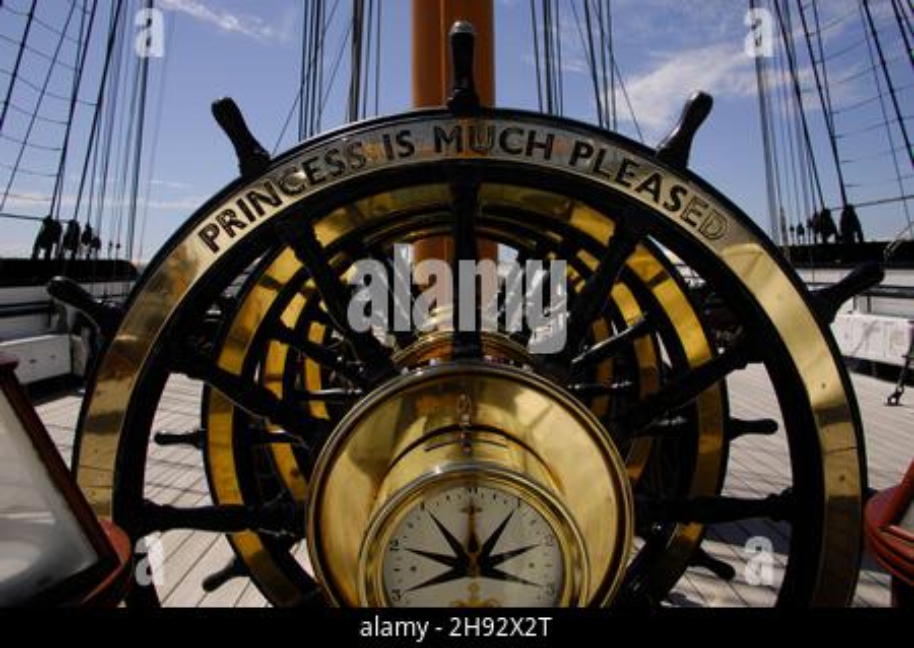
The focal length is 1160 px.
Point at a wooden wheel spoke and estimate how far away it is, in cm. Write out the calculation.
Position in the image: (224, 519)
Edges: (137, 519), (303, 519)
Size in pixels = 303 − 137 = 166 px
Physical size ≈ 27.0 cm
Distance = focal length × physical size ÷ size in pixels = 1160 × 27.0 ÷ 166 = 188.7 cm
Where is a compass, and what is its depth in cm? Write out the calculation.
Position in the image: (474, 547)
Edges: (366, 551), (579, 541)
Size in pixels = √((579 − 366)² + (551 − 541)²) = 213 px
Physical size ≈ 31.5 cm
Distance = focal length × physical size ÷ size in pixels = 1160 × 31.5 ÷ 213 = 171.5 cm
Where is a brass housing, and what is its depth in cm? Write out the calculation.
Position in the image: (468, 443)
Edges: (317, 472), (622, 468)
Size in pixels = √((622 − 317)² + (472 − 468)²) = 305 px
Physical size ≈ 46.7 cm
Distance = focal length × physical size ÷ size in pixels = 1160 × 46.7 ÷ 305 = 177.6 cm
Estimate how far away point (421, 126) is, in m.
1.833
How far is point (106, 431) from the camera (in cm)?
182.3
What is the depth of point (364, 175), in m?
1.832
